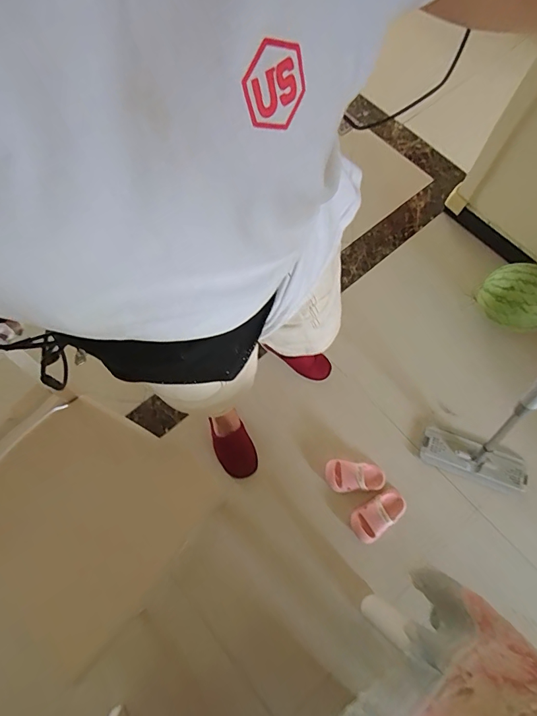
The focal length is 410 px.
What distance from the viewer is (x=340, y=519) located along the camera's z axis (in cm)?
124.4

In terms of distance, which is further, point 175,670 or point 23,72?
point 175,670

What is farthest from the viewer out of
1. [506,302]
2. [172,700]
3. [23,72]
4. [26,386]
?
[506,302]

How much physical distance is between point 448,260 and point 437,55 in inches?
45.75

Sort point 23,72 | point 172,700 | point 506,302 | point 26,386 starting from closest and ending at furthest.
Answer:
point 23,72
point 26,386
point 172,700
point 506,302

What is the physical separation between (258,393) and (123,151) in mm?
1152

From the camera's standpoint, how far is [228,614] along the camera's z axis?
1.181 meters

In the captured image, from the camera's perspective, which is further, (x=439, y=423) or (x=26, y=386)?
(x=439, y=423)

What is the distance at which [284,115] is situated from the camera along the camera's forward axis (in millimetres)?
216

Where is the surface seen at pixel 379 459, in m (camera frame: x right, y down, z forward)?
(0.357, 0.325, 1.328)

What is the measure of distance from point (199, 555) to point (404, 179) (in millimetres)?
1566

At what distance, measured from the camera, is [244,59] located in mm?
194

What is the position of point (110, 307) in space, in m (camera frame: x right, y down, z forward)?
(-0.110, -0.035, 0.287)

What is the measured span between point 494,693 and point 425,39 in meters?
0.778

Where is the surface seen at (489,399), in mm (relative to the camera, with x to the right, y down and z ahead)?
(715, 134, 1339)

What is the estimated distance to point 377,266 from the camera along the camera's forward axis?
1.567 m

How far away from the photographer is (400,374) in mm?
1428

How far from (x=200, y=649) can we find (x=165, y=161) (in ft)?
4.310

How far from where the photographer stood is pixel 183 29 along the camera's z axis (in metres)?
0.182

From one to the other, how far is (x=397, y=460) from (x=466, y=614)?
73.7cm

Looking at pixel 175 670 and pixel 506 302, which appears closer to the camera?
pixel 175 670

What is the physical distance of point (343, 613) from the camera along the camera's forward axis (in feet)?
3.776

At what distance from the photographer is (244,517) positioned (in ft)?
4.100
